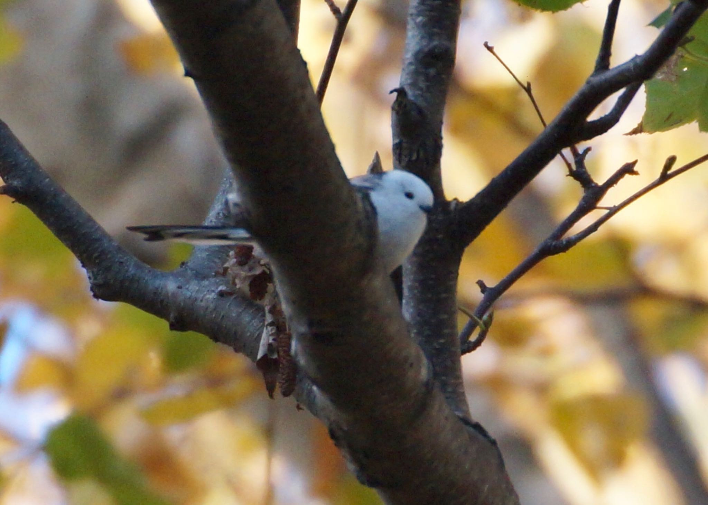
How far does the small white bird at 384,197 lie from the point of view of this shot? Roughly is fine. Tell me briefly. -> The distance between the lens and the small white bird at 384,197 is 54 cm.
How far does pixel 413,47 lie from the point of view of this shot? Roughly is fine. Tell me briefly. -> The distance between the lens and pixel 413,47 is 56 cm.
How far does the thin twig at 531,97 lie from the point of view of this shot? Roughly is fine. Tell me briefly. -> The distance between the lens and the thin twig at 531,97 is 51 cm.
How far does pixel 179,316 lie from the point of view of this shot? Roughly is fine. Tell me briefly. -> The distance between the lens and pixel 179,316 is 52 cm.
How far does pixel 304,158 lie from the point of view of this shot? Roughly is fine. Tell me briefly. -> The distance between the lens and pixel 304,158 is 37 cm.
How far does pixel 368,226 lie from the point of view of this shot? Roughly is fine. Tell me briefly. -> The distance between the lens and pixel 368,226 is 40 cm.
